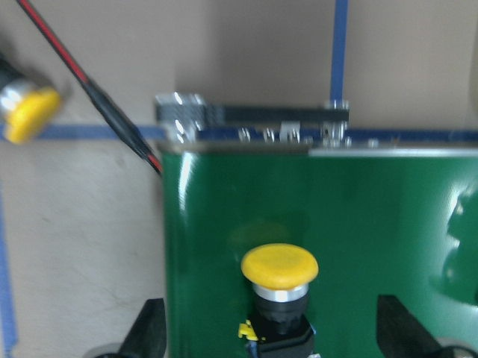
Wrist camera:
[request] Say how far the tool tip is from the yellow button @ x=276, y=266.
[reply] 0.060 m
